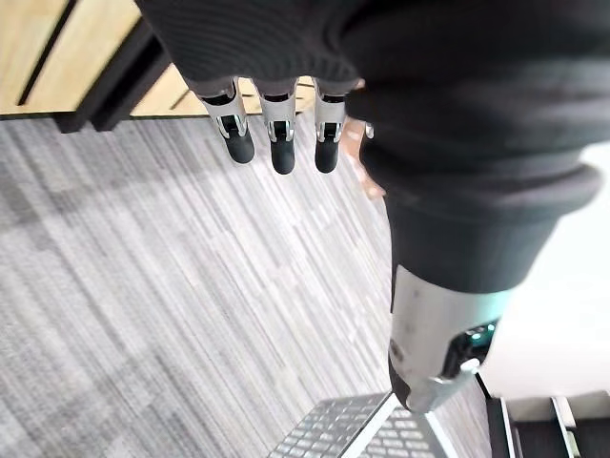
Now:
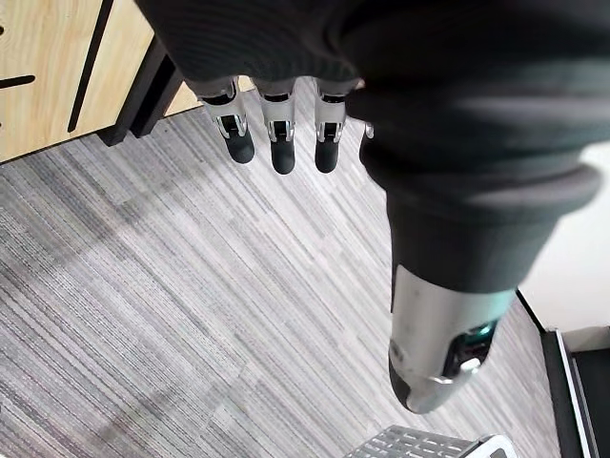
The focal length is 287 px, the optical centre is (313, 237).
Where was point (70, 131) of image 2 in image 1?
[19, 104]
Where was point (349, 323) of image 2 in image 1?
[291, 362]
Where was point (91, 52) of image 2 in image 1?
[57, 23]
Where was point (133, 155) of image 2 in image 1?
[88, 147]
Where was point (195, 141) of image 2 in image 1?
[160, 148]
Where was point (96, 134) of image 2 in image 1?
[52, 117]
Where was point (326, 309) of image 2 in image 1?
[268, 343]
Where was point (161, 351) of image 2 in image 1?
[60, 362]
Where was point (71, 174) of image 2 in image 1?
[10, 150]
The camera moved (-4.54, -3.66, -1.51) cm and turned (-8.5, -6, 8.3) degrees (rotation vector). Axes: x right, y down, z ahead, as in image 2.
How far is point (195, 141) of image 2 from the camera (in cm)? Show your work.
Same point in image 1: (160, 148)
Lens distortion: small
Without the rotation = (160, 148) rotated by (8.5, 6, -8.3) degrees = (176, 126)
Parallax in x = 176 - 195 = -19 px
Pixels from centre = 176 - 313 = -137 px
Depth = (focal length · move right - pixels from centre · move ahead) / parallax = (287 · (-4.54) - (-137) · (-1.51)) / (-19) = (-1302.98 - 206.87) / (-19) = -1509.85 / (-19) = 79.5 cm
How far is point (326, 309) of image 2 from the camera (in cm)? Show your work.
Same point in image 1: (268, 343)
Lens distortion: small
Without the rotation = (268, 343) rotated by (8.5, 6, -8.3) degrees = (312, 299)
Parallax in x = 312 - 326 = -14 px
Pixels from centre = 312 - 313 = -1 px
Depth = (focal length · move right - pixels from centre · move ahead) / parallax = (287 · (-4.54) - (-1) · (-1.51)) / (-14) = (-1302.98 - 1.51) / (-14) = -1304.49 / (-14) = 93.2 cm
